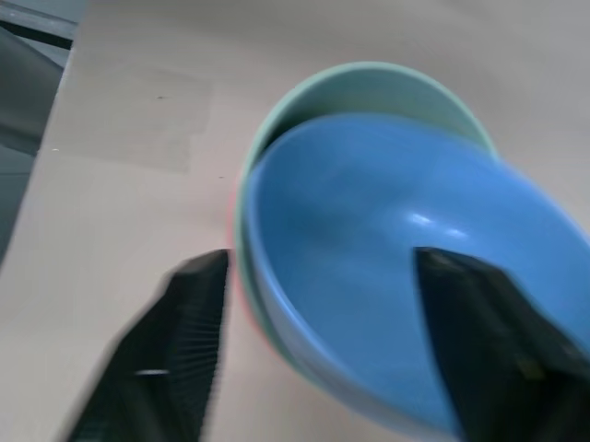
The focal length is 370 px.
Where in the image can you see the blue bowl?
[369, 275]

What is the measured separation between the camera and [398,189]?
0.573 ft

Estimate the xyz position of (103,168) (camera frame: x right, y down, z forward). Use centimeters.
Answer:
(-9.6, -2.7, 18.8)

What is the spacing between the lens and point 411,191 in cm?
17.6

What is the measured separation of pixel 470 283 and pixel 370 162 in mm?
99

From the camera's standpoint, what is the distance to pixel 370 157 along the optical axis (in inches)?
6.43

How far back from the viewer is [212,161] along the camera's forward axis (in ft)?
0.666

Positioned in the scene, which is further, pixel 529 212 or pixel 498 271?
pixel 529 212

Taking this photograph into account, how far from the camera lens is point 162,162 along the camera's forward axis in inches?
7.73

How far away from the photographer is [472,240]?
176 millimetres

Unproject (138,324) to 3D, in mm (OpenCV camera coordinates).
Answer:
(-28, 20, 68)

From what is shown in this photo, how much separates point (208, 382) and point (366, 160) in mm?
118

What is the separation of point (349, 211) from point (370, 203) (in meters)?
0.011

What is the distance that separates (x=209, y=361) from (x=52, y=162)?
6.21 inches

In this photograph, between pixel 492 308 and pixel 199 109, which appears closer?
pixel 492 308

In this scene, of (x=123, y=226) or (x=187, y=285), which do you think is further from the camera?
(x=123, y=226)

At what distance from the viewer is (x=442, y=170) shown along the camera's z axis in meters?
0.171

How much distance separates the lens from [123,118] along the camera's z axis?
195 millimetres
